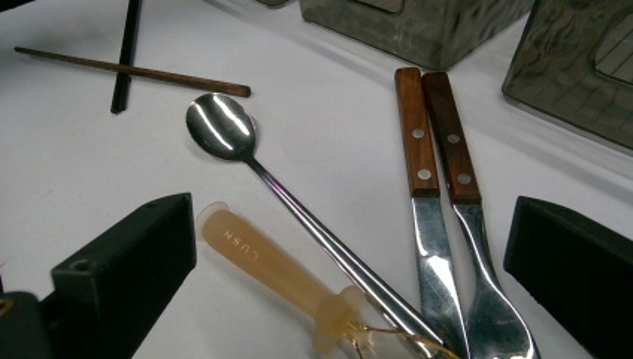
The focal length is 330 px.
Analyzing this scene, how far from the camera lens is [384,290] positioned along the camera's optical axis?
12.9 centimetres

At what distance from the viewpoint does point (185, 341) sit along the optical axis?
0.128m

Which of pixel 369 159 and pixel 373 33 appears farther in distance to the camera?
pixel 373 33

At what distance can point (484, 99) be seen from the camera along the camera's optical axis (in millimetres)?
194

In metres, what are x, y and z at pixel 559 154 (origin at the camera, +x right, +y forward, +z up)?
(0.122, 0.161, 0.012)

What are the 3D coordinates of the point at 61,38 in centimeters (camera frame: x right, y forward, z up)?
(-26.7, 33.8, 14.8)

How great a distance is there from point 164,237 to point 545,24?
189 millimetres

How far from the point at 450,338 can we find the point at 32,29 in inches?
19.54

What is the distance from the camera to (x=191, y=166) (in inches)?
7.49

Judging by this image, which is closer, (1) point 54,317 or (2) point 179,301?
(1) point 54,317

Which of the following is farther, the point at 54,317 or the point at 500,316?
the point at 500,316

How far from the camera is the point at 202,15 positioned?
326 mm

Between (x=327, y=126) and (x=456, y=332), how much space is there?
0.415 ft

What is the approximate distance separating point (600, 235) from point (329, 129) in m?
0.143

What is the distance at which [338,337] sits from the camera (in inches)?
4.45

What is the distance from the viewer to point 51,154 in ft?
0.706

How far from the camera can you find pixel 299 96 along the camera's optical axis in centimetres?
21.9

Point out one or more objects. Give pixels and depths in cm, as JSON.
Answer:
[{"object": "long-handled spoon", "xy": [221, 126], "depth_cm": 18.8}, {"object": "amber plastic tube", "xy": [262, 259], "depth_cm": 13.0}]
